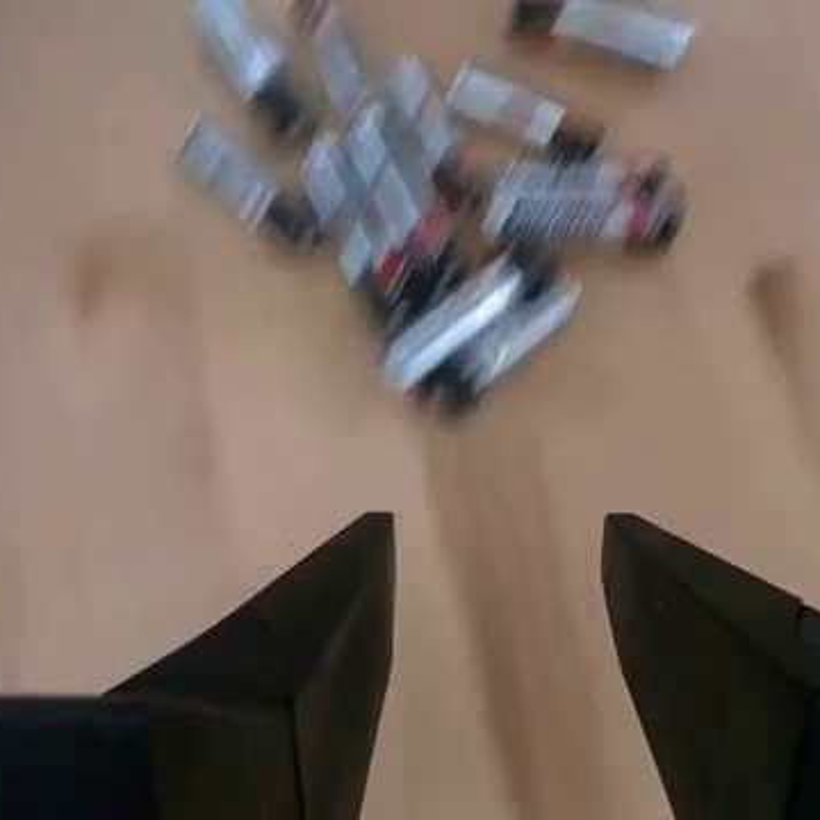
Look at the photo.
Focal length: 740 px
The depth of the stray battery at pixel 219,167 is twenty centimetres.
With respect to the gripper tips, the lateral displacement of the stray battery at pixel 219,167 is seven centimetres to the left.
